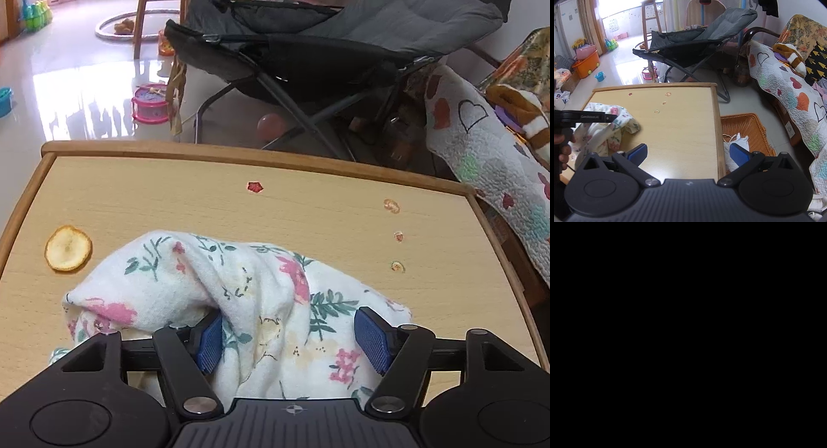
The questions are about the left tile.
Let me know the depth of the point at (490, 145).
0.751 meters
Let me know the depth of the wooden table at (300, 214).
0.269 meters
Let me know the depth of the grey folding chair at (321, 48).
0.566 meters
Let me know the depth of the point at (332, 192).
0.296 meters
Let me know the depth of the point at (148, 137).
1.026 meters
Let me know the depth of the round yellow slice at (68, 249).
0.195 meters
